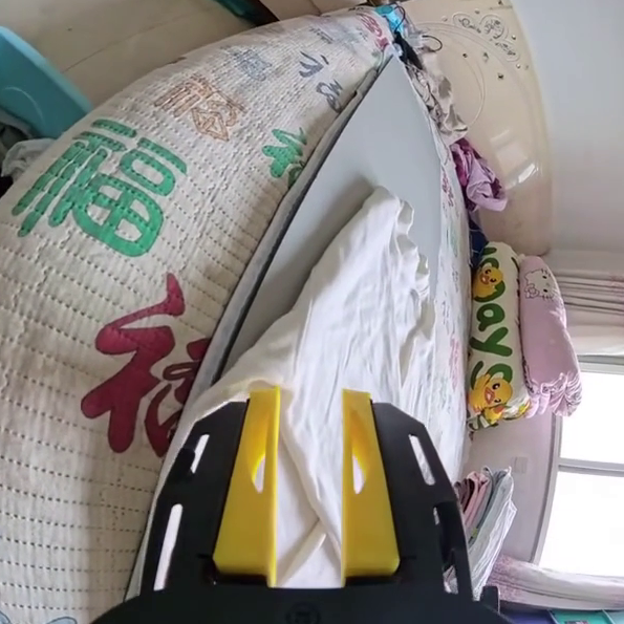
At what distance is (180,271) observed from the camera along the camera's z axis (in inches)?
6.70

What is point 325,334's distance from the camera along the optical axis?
0.798ft

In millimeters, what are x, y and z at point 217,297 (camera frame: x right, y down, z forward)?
(-61, -11, 189)

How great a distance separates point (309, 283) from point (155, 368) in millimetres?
129

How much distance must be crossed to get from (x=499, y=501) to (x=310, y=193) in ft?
2.67

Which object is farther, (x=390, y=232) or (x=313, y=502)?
(x=390, y=232)

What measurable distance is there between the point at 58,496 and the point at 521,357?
1.41 m

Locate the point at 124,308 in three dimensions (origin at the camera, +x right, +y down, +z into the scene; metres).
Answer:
(-0.097, -0.006, 0.136)

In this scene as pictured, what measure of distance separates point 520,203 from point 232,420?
2.19 metres

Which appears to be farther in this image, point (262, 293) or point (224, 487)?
point (262, 293)

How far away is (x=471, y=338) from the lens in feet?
4.03

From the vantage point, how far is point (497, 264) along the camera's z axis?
52.30 inches

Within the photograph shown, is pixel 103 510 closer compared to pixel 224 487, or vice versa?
pixel 224 487

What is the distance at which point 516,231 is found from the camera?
5.667 ft

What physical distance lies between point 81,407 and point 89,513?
0.05 meters

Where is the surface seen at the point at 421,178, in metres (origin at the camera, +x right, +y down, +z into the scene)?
(0.249, -0.323, 0.647)

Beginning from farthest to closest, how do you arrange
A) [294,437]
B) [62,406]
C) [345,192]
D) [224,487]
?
[345,192]
[294,437]
[62,406]
[224,487]

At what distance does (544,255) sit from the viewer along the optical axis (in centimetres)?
180.1

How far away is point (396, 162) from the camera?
0.50m

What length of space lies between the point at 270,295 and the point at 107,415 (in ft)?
0.42

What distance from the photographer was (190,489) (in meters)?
0.07

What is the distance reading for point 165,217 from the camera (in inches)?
6.44

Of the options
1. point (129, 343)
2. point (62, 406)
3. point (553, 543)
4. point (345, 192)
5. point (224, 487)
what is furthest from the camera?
point (553, 543)
